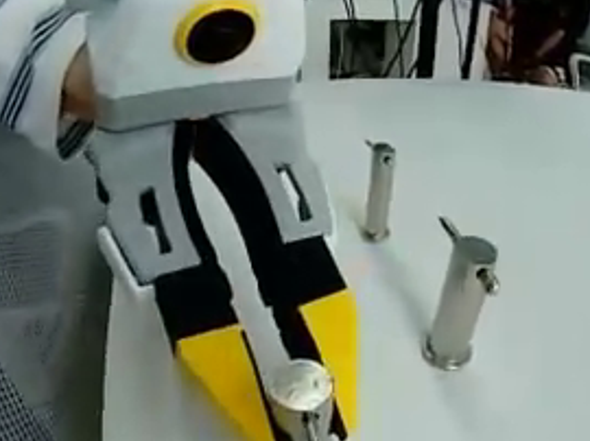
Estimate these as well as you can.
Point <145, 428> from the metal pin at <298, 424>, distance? 97 millimetres.
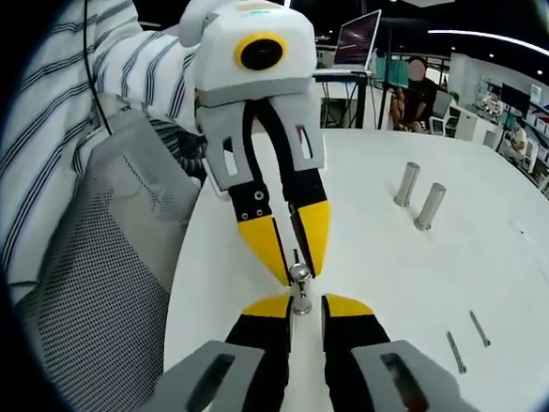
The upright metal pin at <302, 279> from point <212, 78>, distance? 132 millimetres.
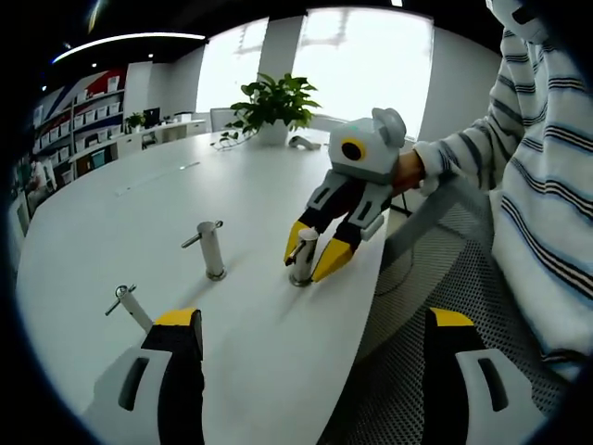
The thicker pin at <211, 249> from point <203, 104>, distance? 4341 millimetres.
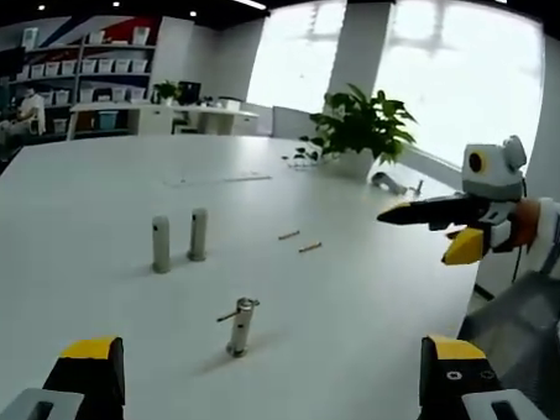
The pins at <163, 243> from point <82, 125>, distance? 5017 millimetres.
